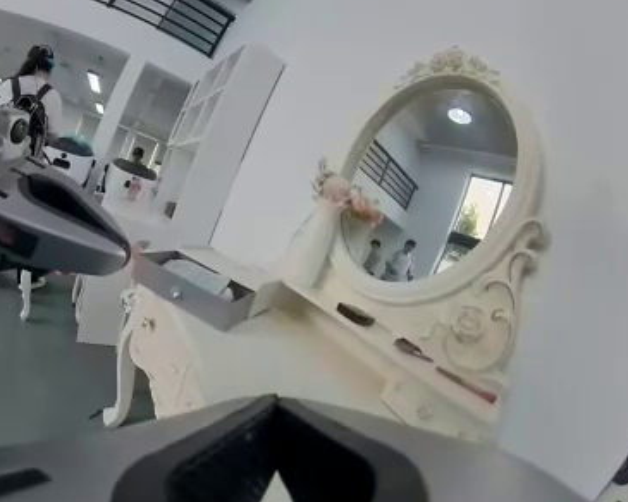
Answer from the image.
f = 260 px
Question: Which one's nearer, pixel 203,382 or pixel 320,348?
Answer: pixel 203,382

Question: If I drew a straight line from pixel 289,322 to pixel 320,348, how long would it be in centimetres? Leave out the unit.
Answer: 11.5

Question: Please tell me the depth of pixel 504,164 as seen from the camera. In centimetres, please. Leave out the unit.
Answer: 50.5

